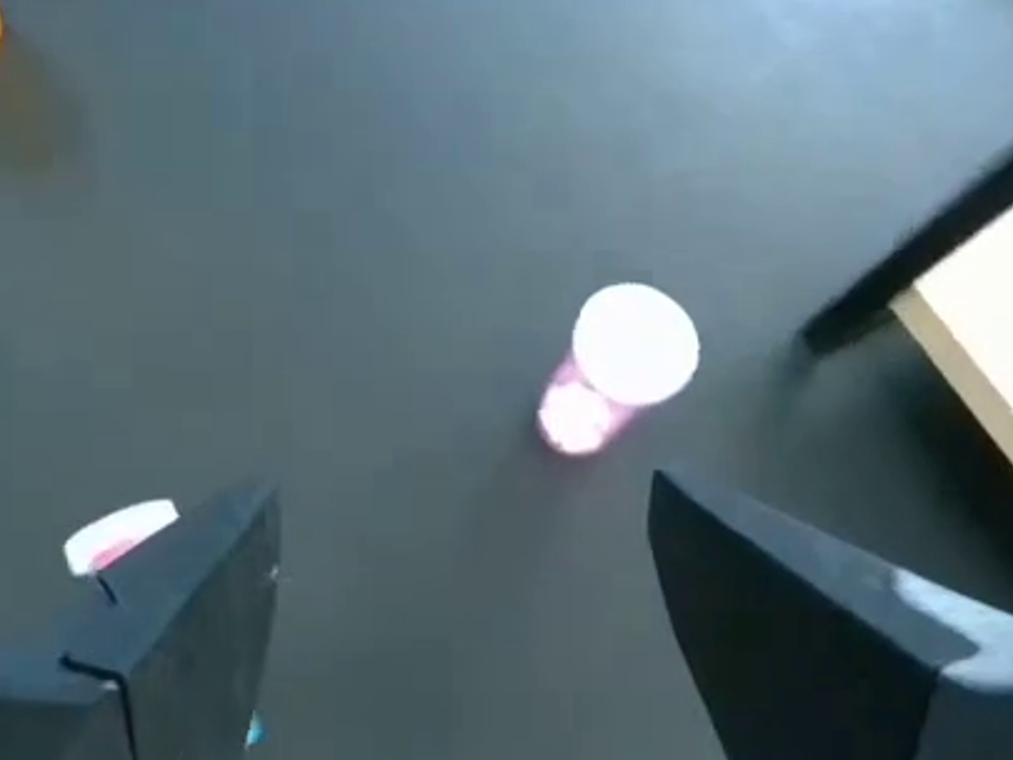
The small pink bottle seen at <626, 368> less wide than 10 millimeters? Answer yes or no.
No
